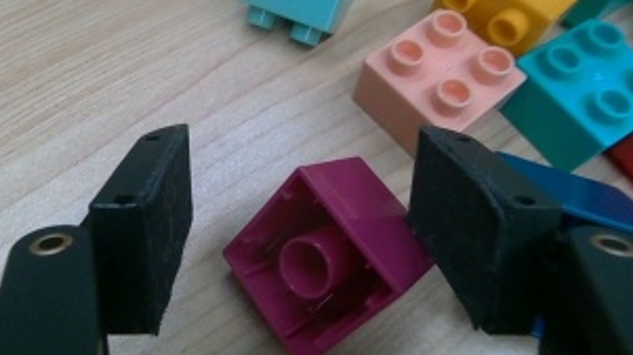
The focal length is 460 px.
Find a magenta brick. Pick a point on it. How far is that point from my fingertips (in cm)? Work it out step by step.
Where the fingertips would meet: at (298, 165), depth ≈ 11.4 cm
Magenta brick: at (324, 255), depth ≈ 8.1 cm
Ahead = object depth − fingertip depth = 8.1 − 11.4 = -3.3 cm
Right of the fingertips ≈ 0.2 cm
Down from the fingertips ≈ 1.4 cm
Straight-line distance = √(ahead² + right² + down²) = √((-3.3)² + 0.2² + 1.4²) = 3.6 cm
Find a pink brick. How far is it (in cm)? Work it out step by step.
Location: (436, 76)
Edges: (377, 122), (484, 42)
Span in pixels = √((484 − 377)² + (122 − 42)²) = 134 px
Physical span ≈ 3.7 cm
Depth = focal length × physical span / span in pixels = 460 × 3.7 / 134 = 12.7 cm
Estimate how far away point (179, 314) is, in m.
0.110
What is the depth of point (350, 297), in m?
0.088
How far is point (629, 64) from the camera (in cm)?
12.4
